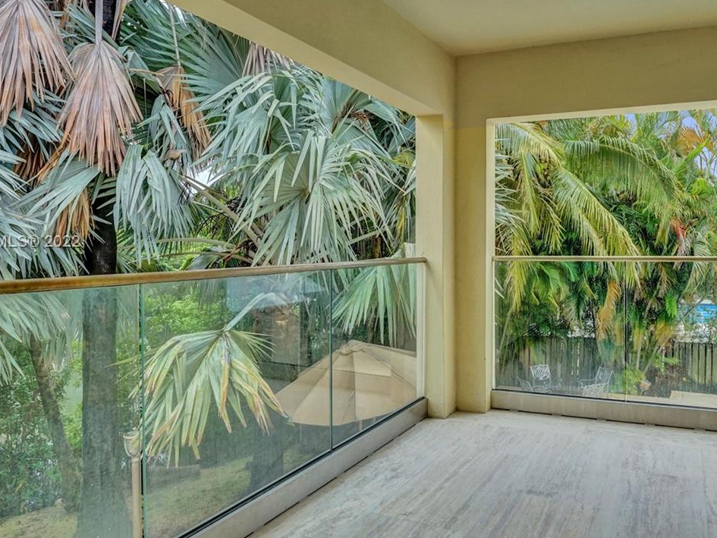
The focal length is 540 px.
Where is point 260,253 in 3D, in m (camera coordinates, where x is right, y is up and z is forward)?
(-0.82, 0.14, 4.94)

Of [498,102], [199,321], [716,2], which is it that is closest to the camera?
[199,321]

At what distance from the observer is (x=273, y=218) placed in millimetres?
4985

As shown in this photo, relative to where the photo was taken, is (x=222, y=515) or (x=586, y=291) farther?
(x=586, y=291)

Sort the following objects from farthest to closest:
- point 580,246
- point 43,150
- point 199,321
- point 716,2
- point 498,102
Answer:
point 580,246 > point 43,150 > point 498,102 > point 716,2 > point 199,321

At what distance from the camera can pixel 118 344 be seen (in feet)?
6.53

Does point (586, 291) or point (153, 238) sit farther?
point (153, 238)

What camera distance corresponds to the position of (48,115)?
486 cm

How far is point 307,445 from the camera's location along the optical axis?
9.24ft

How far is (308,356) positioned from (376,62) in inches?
63.9

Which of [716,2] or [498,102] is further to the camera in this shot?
[498,102]

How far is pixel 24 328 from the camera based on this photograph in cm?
175

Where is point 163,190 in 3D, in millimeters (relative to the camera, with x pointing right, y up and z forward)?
(-1638, 696, 4979)

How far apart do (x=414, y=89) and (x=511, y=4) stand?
2.52ft

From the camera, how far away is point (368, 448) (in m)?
3.24

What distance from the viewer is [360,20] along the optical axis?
111 inches

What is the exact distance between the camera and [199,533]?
7.34ft

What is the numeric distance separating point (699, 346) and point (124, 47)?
5.41 m

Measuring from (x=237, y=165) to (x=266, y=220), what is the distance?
568 millimetres

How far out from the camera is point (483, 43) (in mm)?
3585

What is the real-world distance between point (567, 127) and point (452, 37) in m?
3.69

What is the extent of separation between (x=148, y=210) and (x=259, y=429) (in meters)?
3.01

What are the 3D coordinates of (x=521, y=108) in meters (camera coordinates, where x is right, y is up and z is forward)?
(1.16, 1.13, 3.63)
